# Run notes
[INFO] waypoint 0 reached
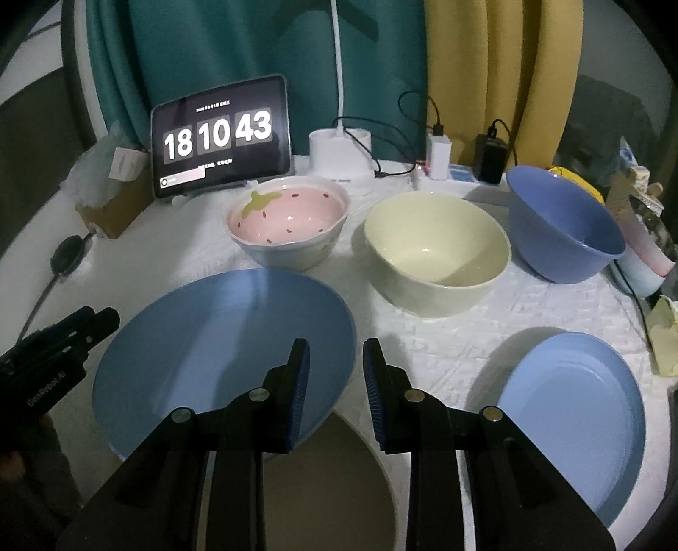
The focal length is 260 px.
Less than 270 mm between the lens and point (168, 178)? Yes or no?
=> no
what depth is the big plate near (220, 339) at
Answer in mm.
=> ~196 mm
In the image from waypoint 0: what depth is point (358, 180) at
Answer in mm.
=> ~361 mm
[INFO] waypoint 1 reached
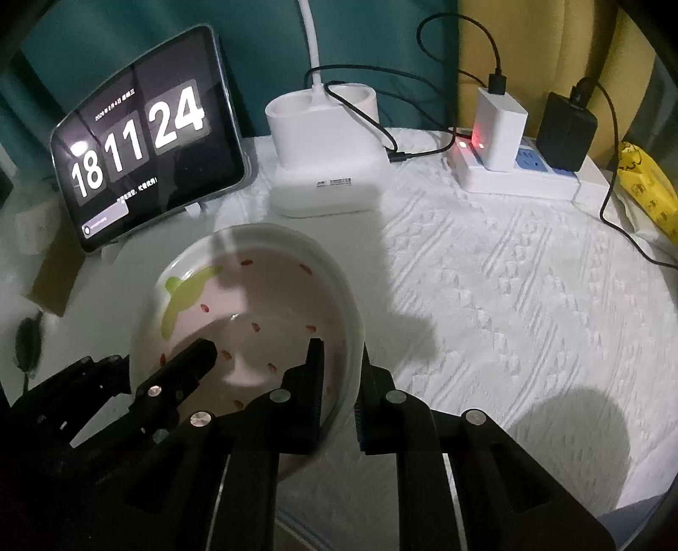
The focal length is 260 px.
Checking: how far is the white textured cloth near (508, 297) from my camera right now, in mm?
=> ~144 mm
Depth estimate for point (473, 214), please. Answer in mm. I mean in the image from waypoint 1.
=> ~180 mm
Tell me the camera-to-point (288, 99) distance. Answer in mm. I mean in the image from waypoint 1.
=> ~180 mm
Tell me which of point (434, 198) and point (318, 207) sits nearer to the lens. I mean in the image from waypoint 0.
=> point (434, 198)
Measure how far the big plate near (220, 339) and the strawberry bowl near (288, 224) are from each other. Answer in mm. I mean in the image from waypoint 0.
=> ~150 mm
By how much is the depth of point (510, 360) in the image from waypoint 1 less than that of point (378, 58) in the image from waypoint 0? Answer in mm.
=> 177 mm
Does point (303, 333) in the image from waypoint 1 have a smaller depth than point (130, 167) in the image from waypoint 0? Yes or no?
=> yes
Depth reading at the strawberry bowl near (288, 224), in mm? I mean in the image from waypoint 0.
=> ~288 mm
